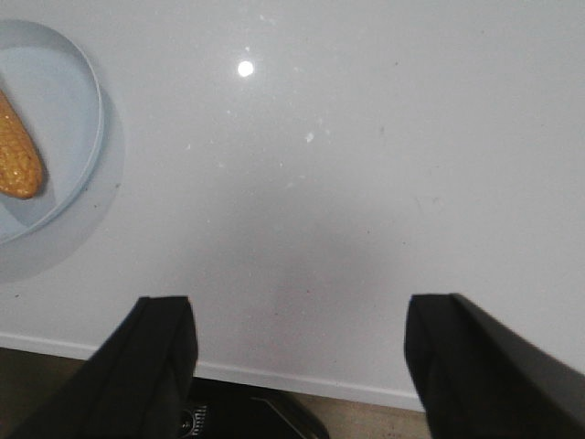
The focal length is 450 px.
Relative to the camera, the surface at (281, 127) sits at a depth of three hundred thirty-seven millimetres.
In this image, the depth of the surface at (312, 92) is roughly three hundred forty-two millimetres.
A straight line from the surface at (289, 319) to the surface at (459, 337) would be two hundred twenty-one millimetres long.
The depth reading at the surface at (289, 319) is three hundred five millimetres.
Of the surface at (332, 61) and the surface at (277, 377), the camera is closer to the surface at (277, 377).
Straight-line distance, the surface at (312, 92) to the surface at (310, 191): seventy-eight millimetres.
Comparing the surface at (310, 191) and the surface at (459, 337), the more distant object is the surface at (310, 191).
